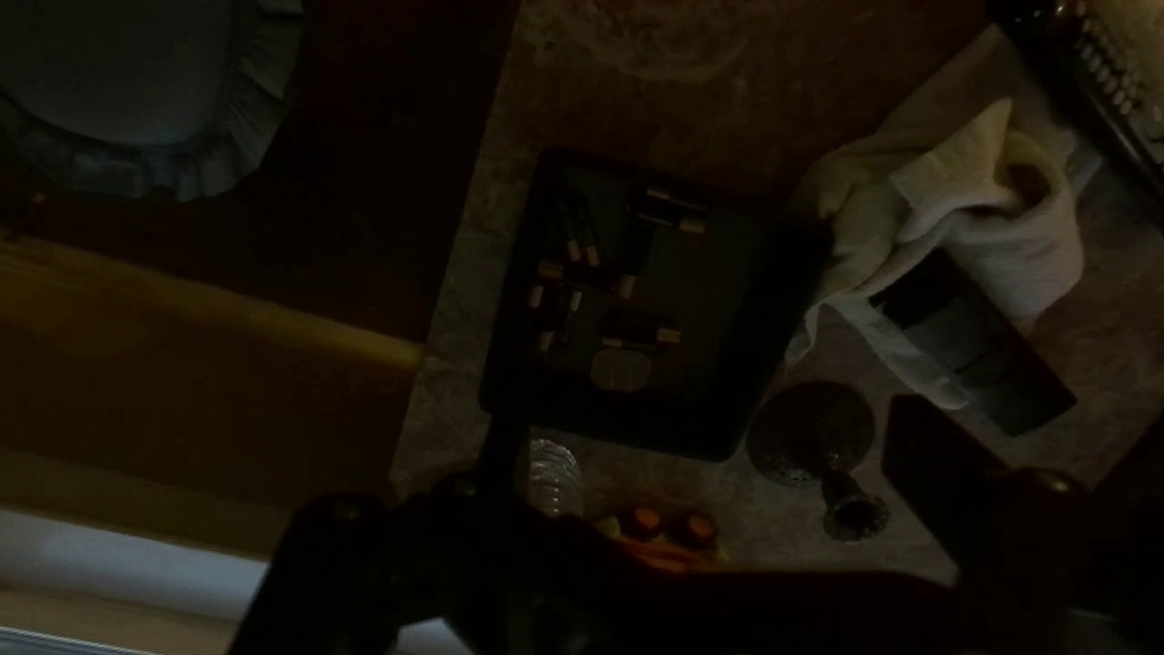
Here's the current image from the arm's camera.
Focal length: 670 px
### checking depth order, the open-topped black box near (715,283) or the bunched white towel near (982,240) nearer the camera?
The bunched white towel, I think.

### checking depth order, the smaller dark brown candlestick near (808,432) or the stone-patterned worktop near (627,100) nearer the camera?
The stone-patterned worktop, I think.

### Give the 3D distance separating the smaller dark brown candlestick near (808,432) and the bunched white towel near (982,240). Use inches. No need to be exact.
Roughly 7 inches in a straight line.

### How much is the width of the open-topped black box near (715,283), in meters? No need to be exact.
Looks like 0.18 meters.

